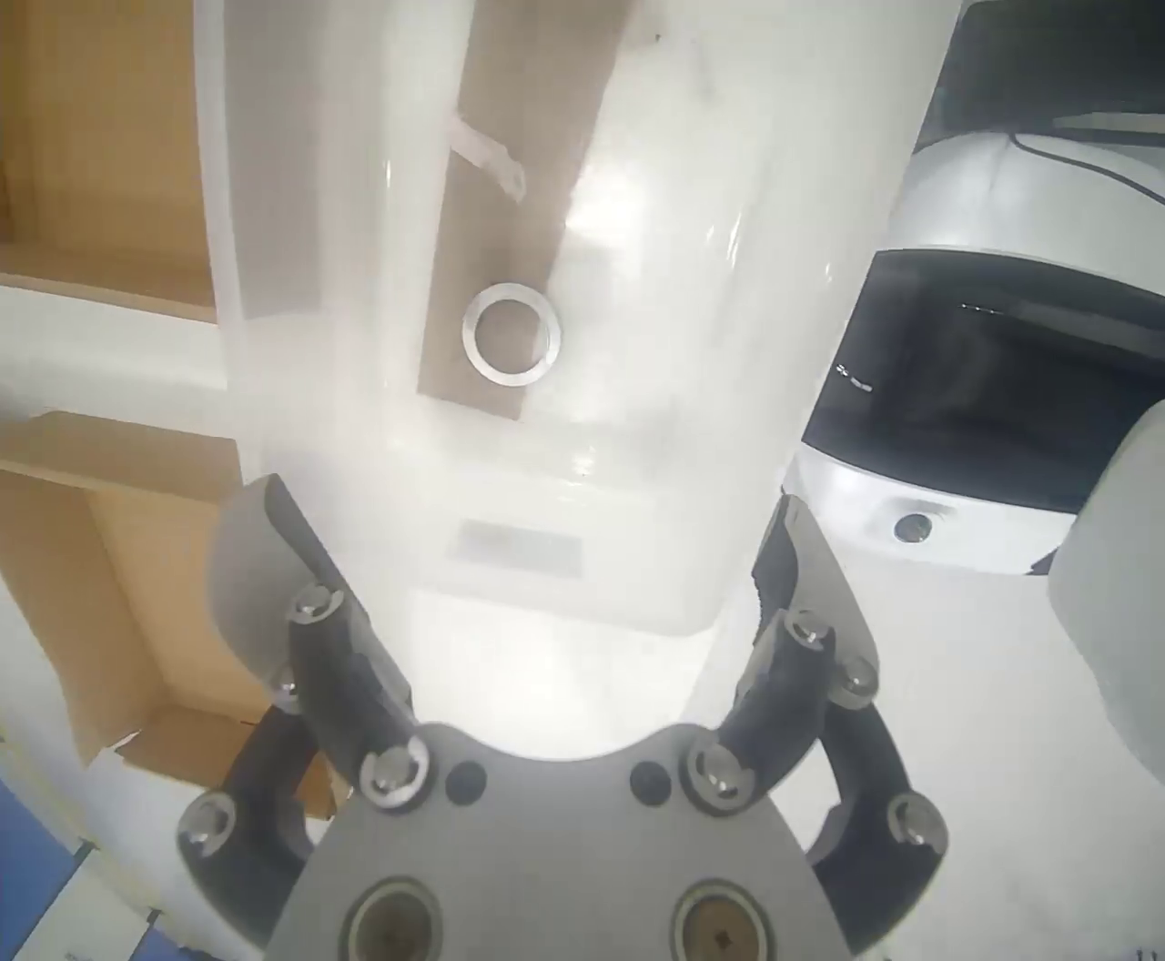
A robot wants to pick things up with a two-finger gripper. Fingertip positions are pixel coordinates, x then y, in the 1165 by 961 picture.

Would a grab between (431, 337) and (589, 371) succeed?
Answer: Yes

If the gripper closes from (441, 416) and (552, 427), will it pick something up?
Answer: No

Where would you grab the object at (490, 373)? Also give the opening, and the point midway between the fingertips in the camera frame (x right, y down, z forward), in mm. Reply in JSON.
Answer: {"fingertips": [[472, 272], [550, 393]], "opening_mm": 72, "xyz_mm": [-27, -76, 228]}

